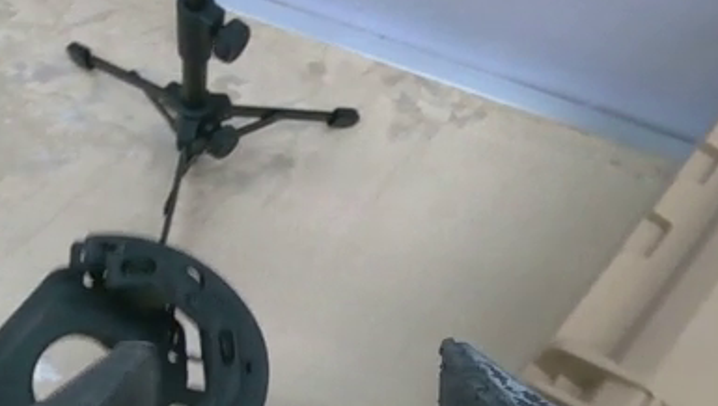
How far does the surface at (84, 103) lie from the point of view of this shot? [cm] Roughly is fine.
Close to 53cm.

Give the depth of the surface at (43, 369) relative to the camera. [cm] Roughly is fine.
Maybe 45cm.

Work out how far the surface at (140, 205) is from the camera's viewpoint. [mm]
About 508mm.

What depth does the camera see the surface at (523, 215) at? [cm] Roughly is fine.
I'd say 56cm.

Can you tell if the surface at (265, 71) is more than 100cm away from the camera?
No

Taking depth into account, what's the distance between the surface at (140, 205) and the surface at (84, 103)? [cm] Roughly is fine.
8cm or so.

